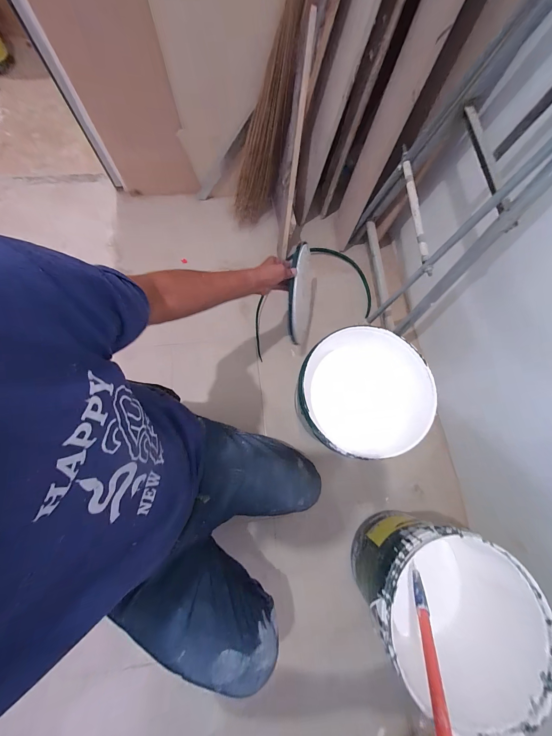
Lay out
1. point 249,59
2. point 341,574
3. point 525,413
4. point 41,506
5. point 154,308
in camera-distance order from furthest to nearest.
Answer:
point 249,59 → point 341,574 → point 525,413 → point 154,308 → point 41,506

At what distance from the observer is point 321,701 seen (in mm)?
679

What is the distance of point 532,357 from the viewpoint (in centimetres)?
65.9

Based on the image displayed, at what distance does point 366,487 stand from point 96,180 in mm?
1633

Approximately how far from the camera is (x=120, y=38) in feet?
2.907

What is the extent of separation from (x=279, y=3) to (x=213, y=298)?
35.96 inches

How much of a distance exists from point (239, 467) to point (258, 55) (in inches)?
53.02

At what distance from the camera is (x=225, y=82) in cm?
103.6

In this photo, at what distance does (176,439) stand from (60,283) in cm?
29.2

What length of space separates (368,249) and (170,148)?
1.095 meters

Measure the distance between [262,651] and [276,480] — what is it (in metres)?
0.307

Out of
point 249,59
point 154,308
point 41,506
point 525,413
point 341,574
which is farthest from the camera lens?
point 249,59

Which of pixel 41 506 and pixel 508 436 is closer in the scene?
pixel 41 506

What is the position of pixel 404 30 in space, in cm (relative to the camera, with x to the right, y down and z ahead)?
(31.0, -81.5, 64.4)

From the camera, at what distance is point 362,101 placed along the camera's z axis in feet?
2.600

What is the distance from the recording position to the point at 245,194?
1.080 metres

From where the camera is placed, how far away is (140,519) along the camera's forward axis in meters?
0.344

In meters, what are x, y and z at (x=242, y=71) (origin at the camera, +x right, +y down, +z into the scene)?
(-0.126, -1.105, 0.993)

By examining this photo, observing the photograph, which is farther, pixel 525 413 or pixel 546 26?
pixel 525 413

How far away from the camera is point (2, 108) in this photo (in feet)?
4.207

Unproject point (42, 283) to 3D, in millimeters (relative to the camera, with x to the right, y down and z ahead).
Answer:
(-184, -67, 210)

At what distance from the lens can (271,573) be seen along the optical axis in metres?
0.762

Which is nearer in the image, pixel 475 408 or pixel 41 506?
pixel 41 506
